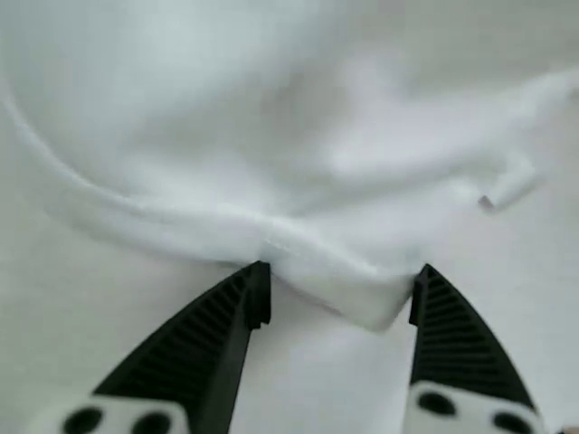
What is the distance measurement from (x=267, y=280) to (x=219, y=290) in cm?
1.8

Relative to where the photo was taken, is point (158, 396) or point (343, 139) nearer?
point (158, 396)

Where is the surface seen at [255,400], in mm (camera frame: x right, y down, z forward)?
(-9, 69, 150)

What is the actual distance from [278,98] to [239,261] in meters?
0.051

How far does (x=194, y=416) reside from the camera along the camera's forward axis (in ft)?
0.252

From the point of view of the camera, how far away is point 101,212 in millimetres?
124

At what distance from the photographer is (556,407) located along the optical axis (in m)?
0.148

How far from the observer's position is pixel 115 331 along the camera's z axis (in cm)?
13.8

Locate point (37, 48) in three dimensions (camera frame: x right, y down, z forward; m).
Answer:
(-0.062, -0.042, 0.106)

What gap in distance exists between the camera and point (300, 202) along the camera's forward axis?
122 millimetres

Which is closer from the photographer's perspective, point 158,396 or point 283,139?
point 158,396

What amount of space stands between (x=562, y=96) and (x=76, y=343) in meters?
0.163

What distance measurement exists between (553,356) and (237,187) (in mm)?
120

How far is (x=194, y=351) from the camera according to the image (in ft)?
0.302

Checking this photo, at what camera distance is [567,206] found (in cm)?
11.7

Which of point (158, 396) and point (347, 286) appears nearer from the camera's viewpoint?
point (158, 396)

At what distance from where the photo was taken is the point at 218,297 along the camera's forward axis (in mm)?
111

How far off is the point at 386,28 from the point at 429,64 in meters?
0.014

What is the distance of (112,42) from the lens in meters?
0.106

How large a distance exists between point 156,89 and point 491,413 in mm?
105

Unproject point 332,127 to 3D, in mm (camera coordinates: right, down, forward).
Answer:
(15, -23, 114)
